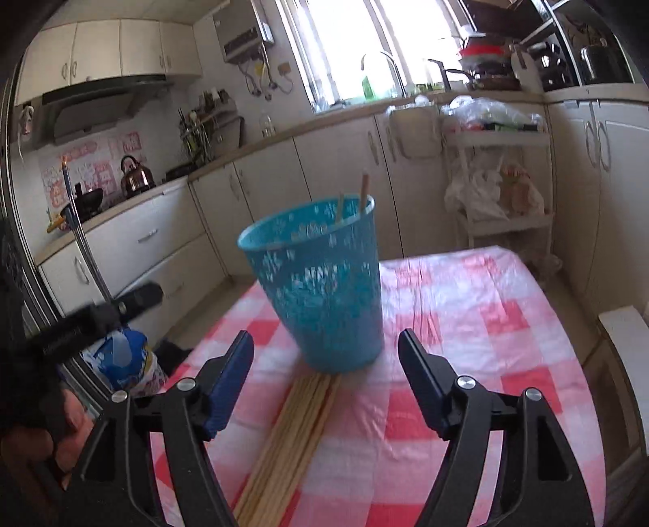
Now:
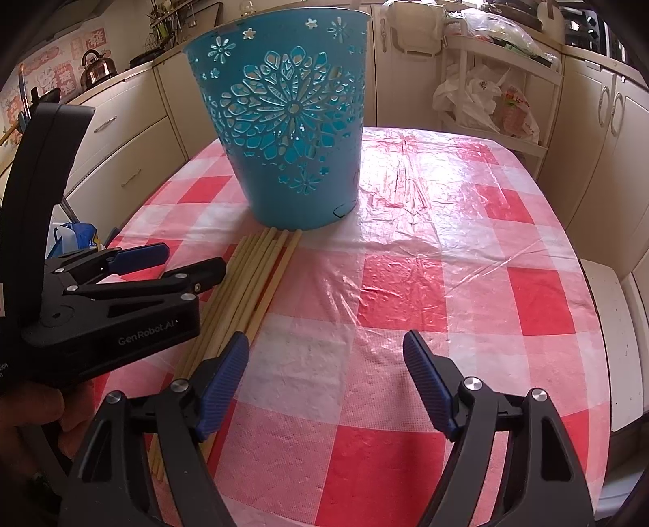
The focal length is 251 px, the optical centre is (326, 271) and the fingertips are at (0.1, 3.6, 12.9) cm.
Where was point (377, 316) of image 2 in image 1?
[398, 433]
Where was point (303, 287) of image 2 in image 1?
[346, 416]
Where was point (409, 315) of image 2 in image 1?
[422, 430]
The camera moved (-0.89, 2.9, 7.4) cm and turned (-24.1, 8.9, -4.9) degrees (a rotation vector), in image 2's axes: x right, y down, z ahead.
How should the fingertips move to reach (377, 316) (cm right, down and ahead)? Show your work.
Match in image 1: (398, 433)
Lens distortion: too large to triangulate
Estimated depth ≈ 14.3 cm
Right of the camera = (x - centre x) · depth / focal length = (377 - 326) · 14.3 / 251 = 2.9 cm
Down from the camera = (y - centre y) · depth / focal length = (316 - 271) · 14.3 / 251 = 2.6 cm
Offset = (right, down, depth) - fingertips = (2.9, 2.6, 14.3) - (0.1, 3.6, 12.9) = (2.8, -1.0, 1.4) cm
Would the fingertips close on that exact spot? no
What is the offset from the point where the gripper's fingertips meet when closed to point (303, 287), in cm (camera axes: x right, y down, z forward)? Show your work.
Match in image 1: (346, 416)
Lens distortion: too large to triangulate
Estimated depth ≈ 16.3 cm
Right of the camera = (x - centre x) · depth / focal length = (303 - 326) · 16.3 / 251 = -1.5 cm
Down from the camera = (y - centre y) · depth / focal length = (287 - 271) · 16.3 / 251 = 1.0 cm
Offset = (right, down, depth) - fingertips = (-1.5, 1.0, 16.3) - (0.1, 3.6, 12.9) = (-1.6, -2.6, 3.4) cm
Would the fingertips close on that exact spot? no
